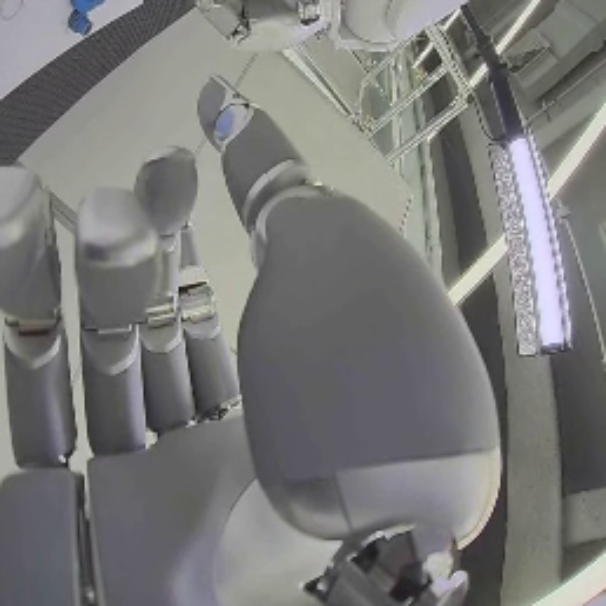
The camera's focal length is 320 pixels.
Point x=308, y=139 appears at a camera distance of 1.20 metres.
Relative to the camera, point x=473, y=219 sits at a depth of 2.62 metres.
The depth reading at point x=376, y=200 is 1.32 metres.
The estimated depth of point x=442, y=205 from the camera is 2.70 metres.
